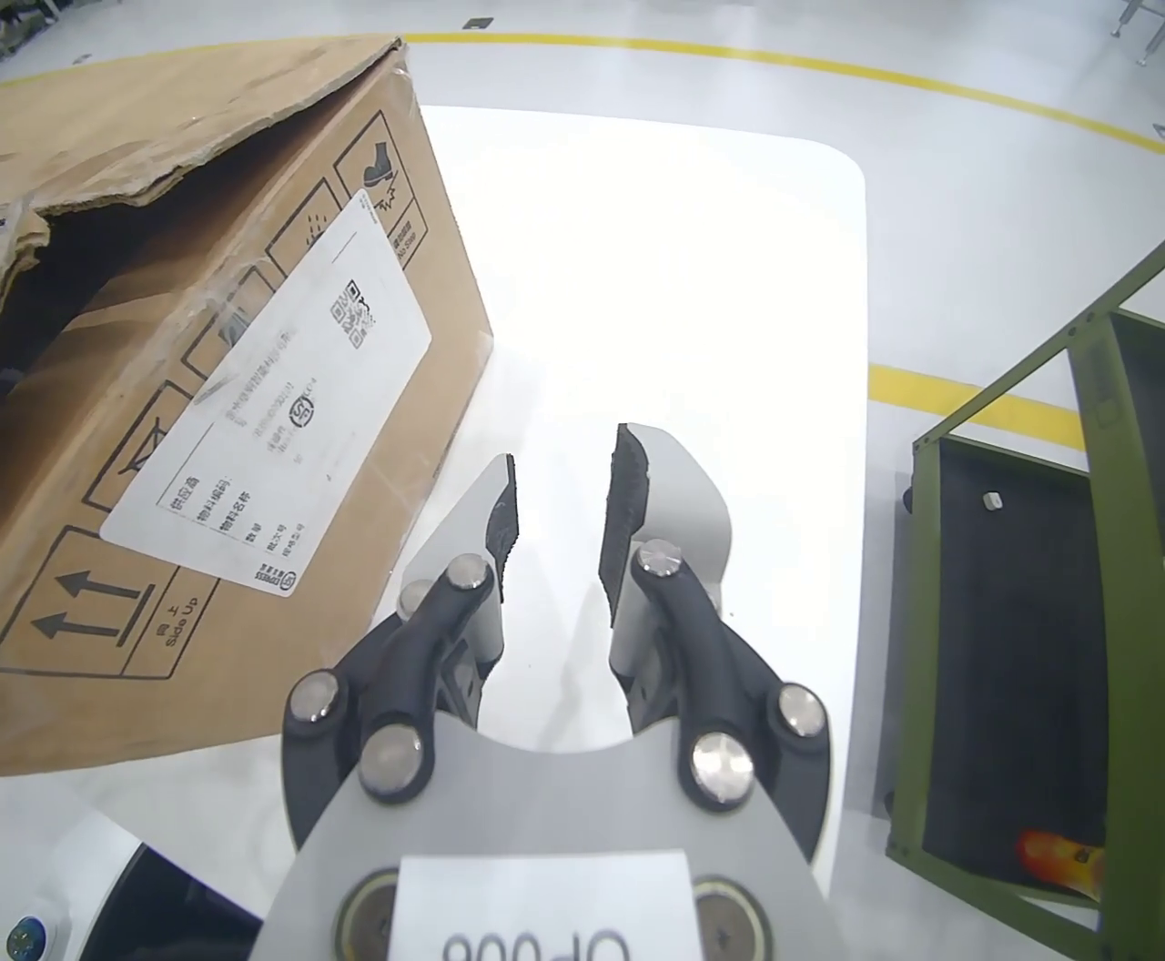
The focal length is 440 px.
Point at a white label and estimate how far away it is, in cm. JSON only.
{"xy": [244, 485], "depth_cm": 13.9}
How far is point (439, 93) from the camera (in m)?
1.597
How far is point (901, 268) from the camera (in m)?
1.091
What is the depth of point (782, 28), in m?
1.686
